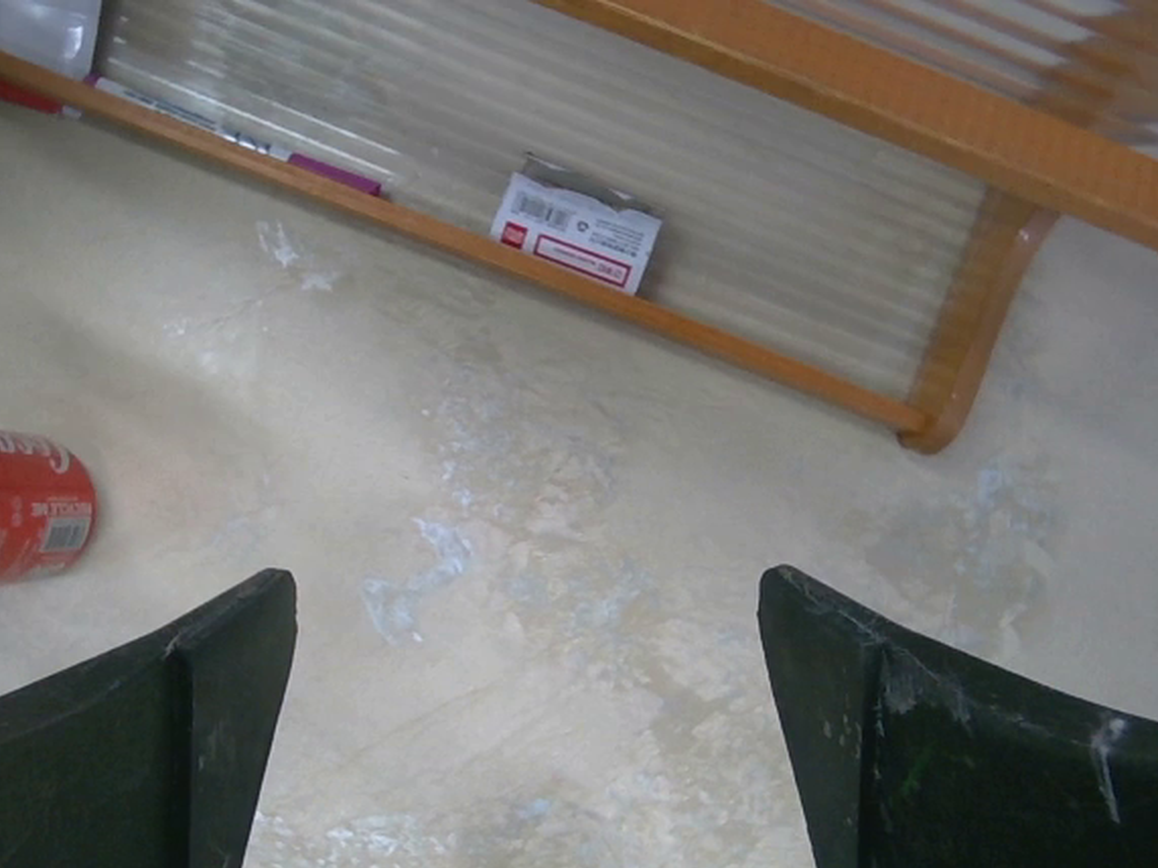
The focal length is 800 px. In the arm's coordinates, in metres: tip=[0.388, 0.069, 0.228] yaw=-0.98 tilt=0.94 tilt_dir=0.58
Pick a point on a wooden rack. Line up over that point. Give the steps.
Wooden rack: at (1043, 157)
Going straight down, the gripper lands at: (525, 555)
Offset right in the image ≈ 0.138 m
Offset up in the image ≈ 0.109 m
Image right, in the arm's axes = (cos(yaw), sin(yaw)) = (cos(-0.98), sin(-0.98)) = (0.557, -0.830)
Image up, in the arm's axes = (-sin(yaw), cos(yaw)) = (0.830, 0.557)
Move = offset right × image right + offset up × image up = 0.138 × (0.557, -0.830) + 0.109 × (0.830, 0.557) = (0.167, -0.054) m
Goal = tip + move = (0.388, 0.069) + (0.167, -0.054) = (0.555, 0.015) m
Length of the move = √(0.167² + (-0.054)²) = 0.176 m
Lined up already (within 0.02 m)? 0.176 ≥ 0.02, so no
